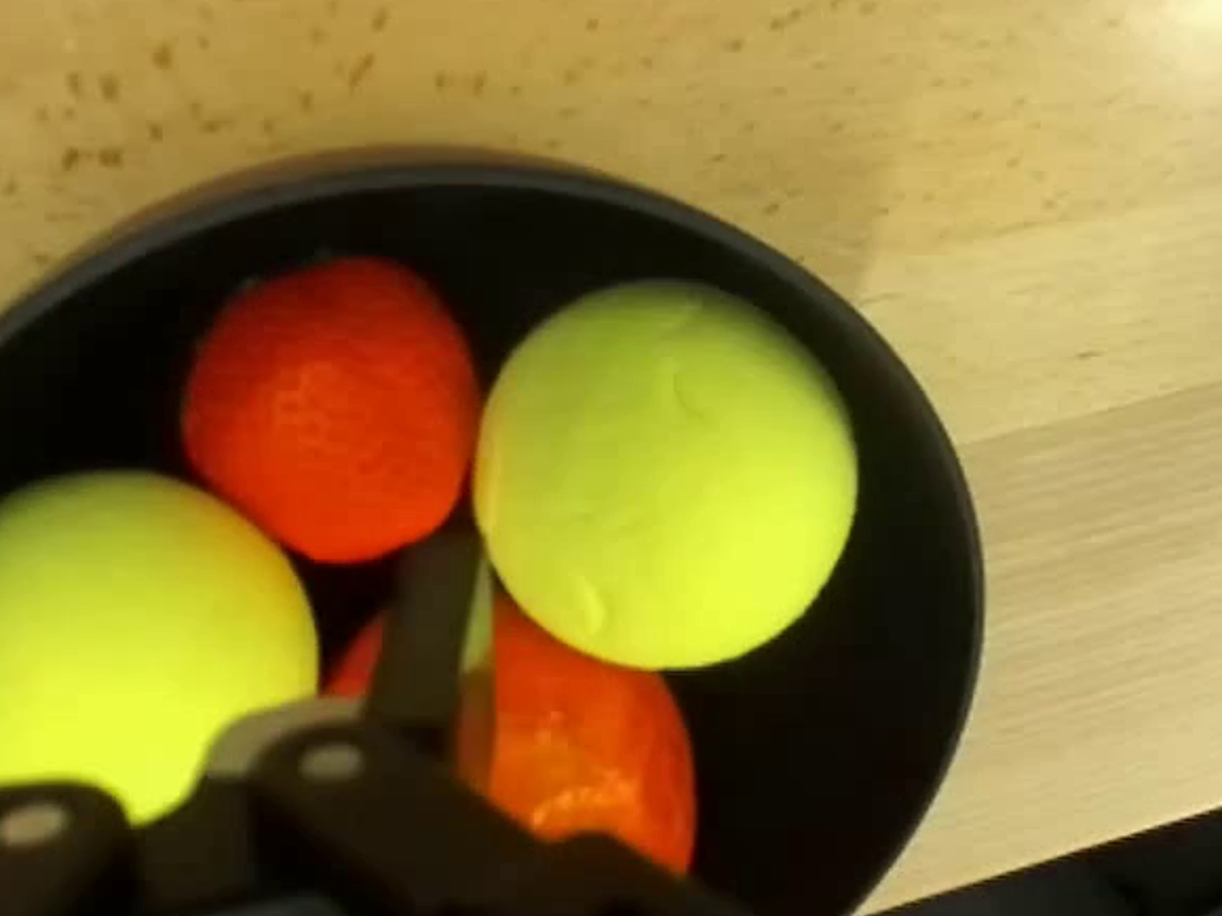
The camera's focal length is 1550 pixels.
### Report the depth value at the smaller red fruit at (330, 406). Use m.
0.222 meters

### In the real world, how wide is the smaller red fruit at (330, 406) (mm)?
44 millimeters

